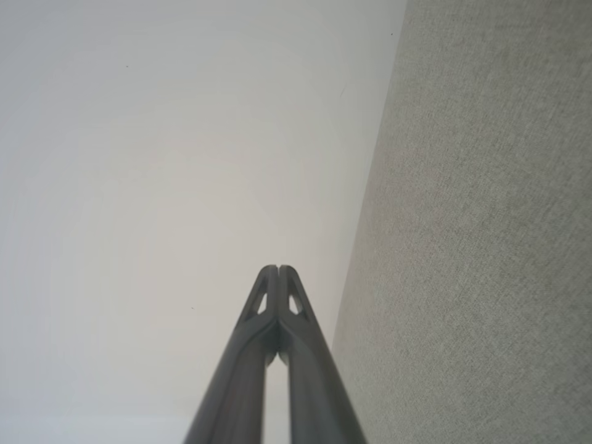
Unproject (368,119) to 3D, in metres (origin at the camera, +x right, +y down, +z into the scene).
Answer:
(0.127, -0.181, 0.547)

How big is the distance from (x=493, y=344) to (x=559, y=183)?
93 millimetres

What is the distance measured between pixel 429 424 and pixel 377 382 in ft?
0.348

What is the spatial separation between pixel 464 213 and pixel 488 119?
0.189 ft

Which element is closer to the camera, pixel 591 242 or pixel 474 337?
pixel 591 242

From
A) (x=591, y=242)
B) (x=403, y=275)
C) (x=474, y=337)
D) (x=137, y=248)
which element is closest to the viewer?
(x=591, y=242)

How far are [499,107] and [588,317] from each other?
11.2cm

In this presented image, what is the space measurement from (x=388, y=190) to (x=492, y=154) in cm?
14.4

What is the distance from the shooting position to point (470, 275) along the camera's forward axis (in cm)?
19.3

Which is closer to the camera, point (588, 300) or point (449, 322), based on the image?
point (588, 300)

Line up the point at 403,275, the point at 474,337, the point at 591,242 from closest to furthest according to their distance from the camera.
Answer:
the point at 591,242 < the point at 474,337 < the point at 403,275

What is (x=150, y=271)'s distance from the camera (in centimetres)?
60.0

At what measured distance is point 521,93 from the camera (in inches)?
6.19

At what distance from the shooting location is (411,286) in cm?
26.3

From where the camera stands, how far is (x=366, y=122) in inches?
21.59

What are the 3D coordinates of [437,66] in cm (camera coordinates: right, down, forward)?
(10.7, -11.8, 23.6)

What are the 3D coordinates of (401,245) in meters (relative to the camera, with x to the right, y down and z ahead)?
(0.095, 0.021, 0.283)

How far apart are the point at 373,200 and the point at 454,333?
191mm

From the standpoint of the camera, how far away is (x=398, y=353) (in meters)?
0.287

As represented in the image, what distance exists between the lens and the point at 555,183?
14.0cm

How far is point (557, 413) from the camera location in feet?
0.451

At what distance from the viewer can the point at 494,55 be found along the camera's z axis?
175 millimetres
